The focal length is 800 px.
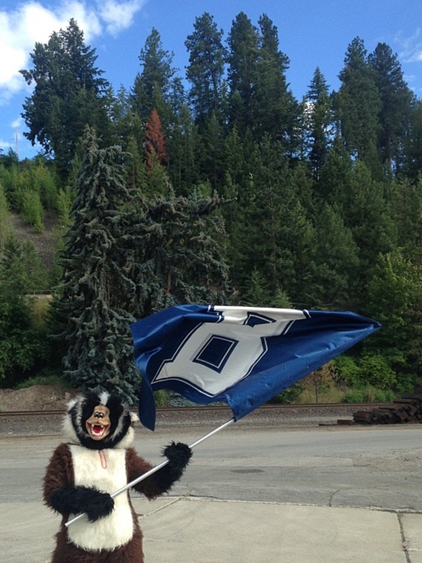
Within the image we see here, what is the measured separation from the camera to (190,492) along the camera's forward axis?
11.4 meters

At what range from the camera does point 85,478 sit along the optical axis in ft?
14.7

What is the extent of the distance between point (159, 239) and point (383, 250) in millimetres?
23663

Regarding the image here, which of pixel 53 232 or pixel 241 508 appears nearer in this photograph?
pixel 241 508

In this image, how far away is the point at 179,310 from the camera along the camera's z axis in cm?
547

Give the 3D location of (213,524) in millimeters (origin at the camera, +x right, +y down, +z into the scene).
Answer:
(28, 2758, 8961)

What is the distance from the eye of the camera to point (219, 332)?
18.7 feet

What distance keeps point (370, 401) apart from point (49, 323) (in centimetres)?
1783

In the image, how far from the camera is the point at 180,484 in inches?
487

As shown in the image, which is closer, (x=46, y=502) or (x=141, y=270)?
(x=46, y=502)

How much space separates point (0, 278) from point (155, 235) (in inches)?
560

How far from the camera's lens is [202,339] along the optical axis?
5.64 meters

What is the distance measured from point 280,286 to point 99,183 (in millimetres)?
19429

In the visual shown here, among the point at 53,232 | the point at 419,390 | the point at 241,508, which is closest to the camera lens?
the point at 241,508

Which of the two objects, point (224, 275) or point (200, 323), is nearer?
point (200, 323)

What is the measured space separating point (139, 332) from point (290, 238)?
50389 mm

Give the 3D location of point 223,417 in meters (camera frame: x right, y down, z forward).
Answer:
(0.42, 4.51, 26.50)

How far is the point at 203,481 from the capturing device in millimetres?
12718

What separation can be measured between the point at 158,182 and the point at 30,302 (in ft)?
109

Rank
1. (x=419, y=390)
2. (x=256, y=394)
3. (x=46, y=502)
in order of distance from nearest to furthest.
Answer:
(x=46, y=502) < (x=256, y=394) < (x=419, y=390)

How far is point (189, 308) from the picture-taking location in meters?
5.61

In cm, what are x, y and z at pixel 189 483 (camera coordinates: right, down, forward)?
(-34, 319, 1248)

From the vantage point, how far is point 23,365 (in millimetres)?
41551
